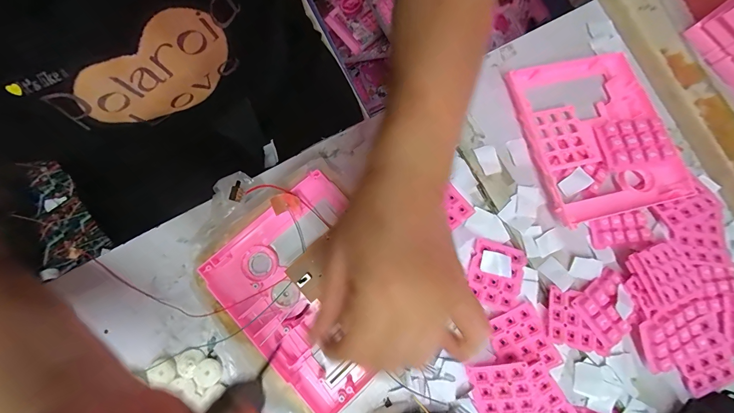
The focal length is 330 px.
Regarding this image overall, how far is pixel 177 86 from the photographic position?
0.793 ft

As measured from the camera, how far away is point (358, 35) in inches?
27.66

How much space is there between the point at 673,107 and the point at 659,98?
0.016m

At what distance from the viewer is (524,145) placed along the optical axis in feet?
1.092

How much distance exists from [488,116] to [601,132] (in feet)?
0.350

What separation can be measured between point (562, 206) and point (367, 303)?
0.229m

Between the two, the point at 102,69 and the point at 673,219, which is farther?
the point at 673,219

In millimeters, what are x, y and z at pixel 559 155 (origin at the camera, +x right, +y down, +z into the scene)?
(189, -50, 325)

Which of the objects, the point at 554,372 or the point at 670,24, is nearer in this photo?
the point at 554,372

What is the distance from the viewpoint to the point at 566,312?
0.984 feet

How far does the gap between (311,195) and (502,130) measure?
0.204m

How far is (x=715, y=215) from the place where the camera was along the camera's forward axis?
0.319 metres

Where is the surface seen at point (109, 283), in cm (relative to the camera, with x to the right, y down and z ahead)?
(-24.1, 7.3, 31.0)

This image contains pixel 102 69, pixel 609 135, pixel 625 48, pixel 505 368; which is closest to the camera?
pixel 102 69

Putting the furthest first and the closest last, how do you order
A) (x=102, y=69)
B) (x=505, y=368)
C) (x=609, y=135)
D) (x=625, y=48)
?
(x=625, y=48)
(x=609, y=135)
(x=505, y=368)
(x=102, y=69)

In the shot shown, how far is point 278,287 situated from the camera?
286 mm

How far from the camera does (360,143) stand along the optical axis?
0.338m

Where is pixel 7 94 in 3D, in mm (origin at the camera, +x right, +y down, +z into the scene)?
(-213, -66, 196)

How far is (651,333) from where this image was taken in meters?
0.282

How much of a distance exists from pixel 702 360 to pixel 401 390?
0.271 metres

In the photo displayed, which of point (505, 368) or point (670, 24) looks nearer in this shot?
point (505, 368)

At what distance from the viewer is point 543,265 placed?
315mm

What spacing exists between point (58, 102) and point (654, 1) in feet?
1.748
